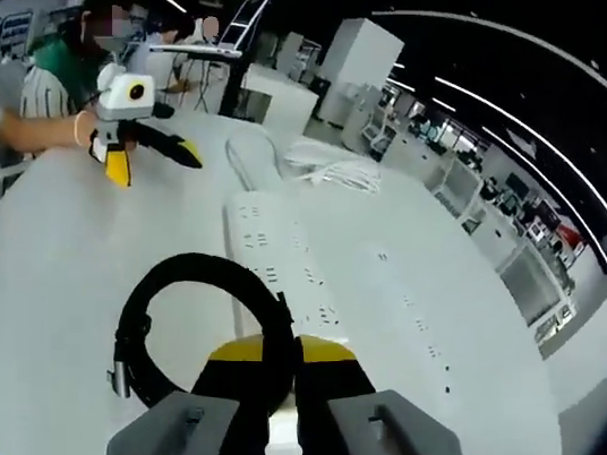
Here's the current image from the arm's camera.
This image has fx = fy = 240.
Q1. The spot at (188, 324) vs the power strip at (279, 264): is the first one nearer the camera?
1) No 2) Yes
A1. 2

